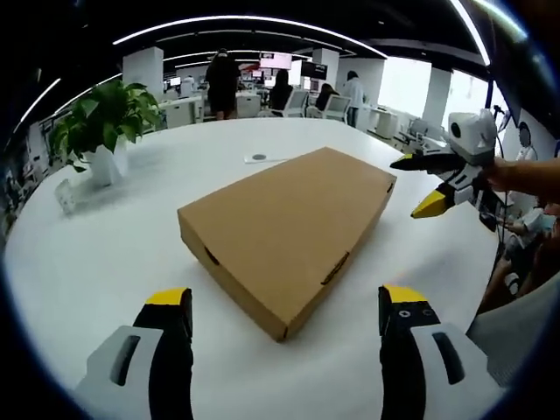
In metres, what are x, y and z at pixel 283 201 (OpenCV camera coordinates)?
(-0.002, -0.007, 0.197)

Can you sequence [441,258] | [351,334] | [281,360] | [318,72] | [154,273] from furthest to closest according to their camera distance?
[318,72], [441,258], [154,273], [351,334], [281,360]

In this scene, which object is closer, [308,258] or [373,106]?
[308,258]

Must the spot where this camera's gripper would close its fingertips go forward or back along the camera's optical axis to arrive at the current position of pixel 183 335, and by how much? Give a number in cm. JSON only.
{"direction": "back", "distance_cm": 6.5}

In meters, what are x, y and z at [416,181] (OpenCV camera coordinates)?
(0.434, -0.088, 0.497)

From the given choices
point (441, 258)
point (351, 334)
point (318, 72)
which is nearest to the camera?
point (351, 334)

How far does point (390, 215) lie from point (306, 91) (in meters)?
2.647

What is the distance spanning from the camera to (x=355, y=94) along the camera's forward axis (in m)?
2.885

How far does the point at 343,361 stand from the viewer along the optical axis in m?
0.138

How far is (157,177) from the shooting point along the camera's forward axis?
397 millimetres

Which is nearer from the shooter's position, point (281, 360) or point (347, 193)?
point (281, 360)

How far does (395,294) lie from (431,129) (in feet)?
14.623

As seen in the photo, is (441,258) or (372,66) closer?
(441,258)

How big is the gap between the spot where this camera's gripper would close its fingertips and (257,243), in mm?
39

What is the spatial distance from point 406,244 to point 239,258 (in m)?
0.292

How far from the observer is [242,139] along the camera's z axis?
63.2 cm

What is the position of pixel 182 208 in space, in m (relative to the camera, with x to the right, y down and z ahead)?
(-0.108, 0.001, 0.173)

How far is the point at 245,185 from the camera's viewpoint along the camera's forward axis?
0.705 ft

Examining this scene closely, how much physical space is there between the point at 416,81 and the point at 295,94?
12.887 feet

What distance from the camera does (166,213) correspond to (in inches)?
11.59

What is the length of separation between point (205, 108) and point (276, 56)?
1.579 m

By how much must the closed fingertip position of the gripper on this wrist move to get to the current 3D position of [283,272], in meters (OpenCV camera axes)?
(0.001, -0.004, 0.005)

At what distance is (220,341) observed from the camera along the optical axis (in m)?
0.149

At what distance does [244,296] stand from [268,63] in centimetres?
357.1

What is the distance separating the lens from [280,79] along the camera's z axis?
2256mm

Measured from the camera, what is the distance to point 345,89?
2951 mm

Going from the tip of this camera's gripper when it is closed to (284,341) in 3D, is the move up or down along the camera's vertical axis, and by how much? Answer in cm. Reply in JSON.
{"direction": "down", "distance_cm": 9.0}
